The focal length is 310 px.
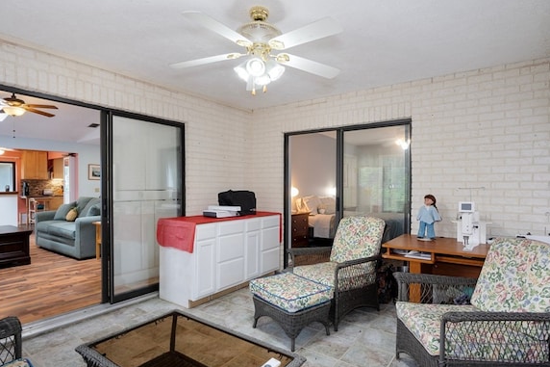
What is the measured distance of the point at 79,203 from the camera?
637 cm

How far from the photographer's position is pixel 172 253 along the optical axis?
11.5 ft

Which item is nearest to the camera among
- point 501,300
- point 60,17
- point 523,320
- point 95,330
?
point 523,320

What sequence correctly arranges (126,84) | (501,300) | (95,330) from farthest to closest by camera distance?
(126,84) > (95,330) > (501,300)

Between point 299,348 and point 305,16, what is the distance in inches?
100

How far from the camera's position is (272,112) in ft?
15.7

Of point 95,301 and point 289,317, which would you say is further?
point 95,301

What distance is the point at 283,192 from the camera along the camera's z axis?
4653 mm

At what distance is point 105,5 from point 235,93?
206 centimetres

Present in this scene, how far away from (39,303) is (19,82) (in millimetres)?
2296

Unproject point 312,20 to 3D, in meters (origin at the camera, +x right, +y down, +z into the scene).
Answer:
(0.27, -1.19, 2.29)

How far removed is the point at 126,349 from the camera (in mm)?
1834

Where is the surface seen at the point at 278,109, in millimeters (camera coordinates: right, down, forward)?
(58, -1119, 4720)

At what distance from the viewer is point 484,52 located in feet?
9.00

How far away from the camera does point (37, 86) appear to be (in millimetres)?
2791

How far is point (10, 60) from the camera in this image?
2647mm

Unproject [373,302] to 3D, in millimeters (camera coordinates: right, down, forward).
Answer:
(1001, 1208, 3087)

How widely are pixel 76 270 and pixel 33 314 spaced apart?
1713 millimetres

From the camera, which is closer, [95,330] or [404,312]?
[404,312]

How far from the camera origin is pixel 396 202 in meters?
3.80

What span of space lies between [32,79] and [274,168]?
2962mm

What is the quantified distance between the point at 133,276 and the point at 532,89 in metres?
4.60
